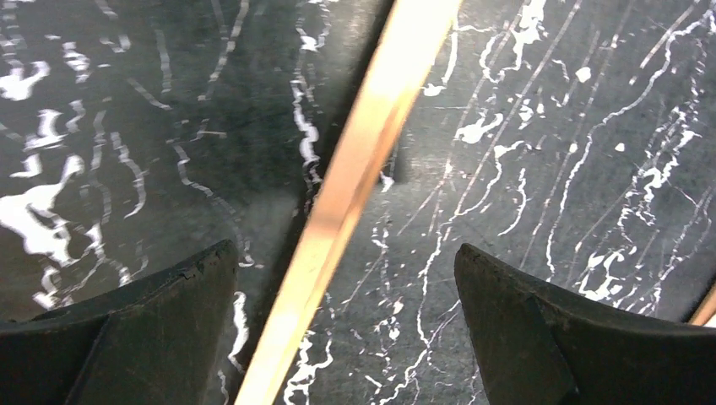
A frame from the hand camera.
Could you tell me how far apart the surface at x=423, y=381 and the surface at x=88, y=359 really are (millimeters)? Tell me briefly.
Straight line: 233 millimeters.

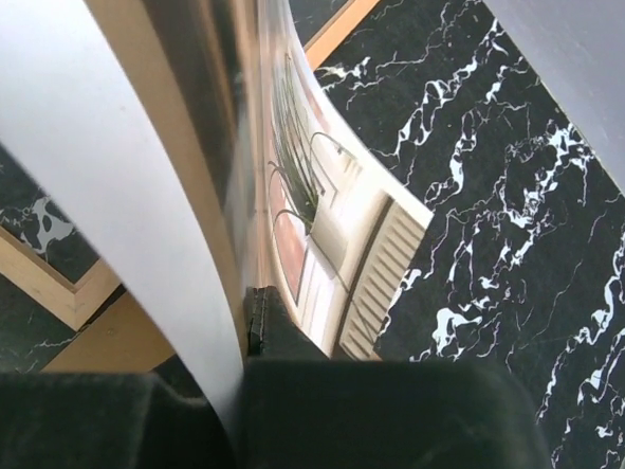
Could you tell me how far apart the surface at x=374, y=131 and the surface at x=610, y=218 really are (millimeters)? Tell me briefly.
Straight line: 306 millimeters.

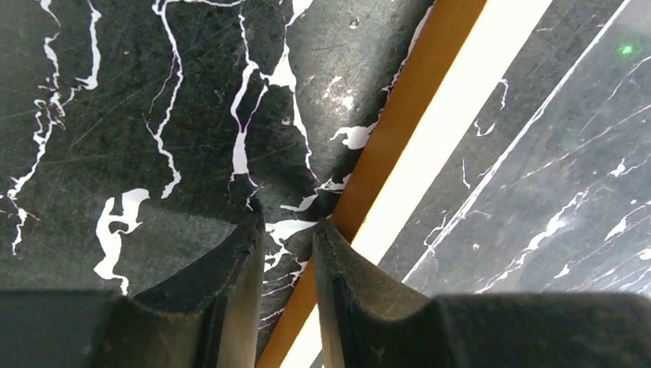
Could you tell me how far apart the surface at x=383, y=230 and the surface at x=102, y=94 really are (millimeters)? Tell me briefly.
Straight line: 93 millimeters.

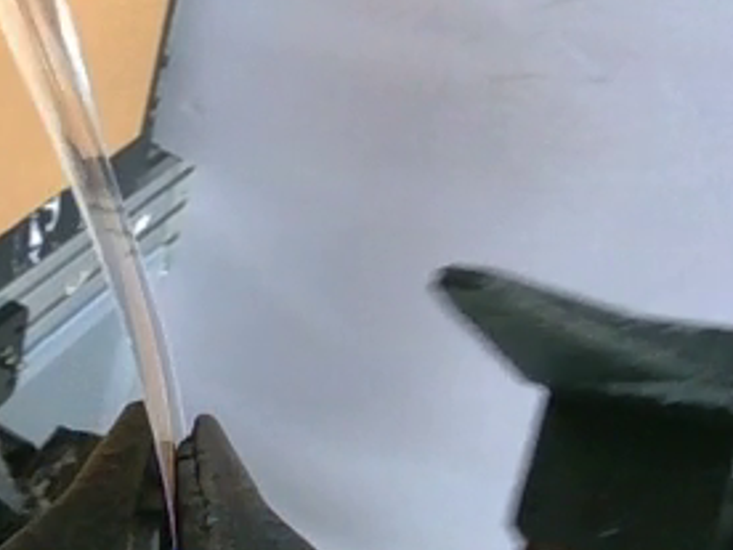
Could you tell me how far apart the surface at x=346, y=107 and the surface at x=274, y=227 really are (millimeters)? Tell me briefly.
Straight line: 103 millimeters.

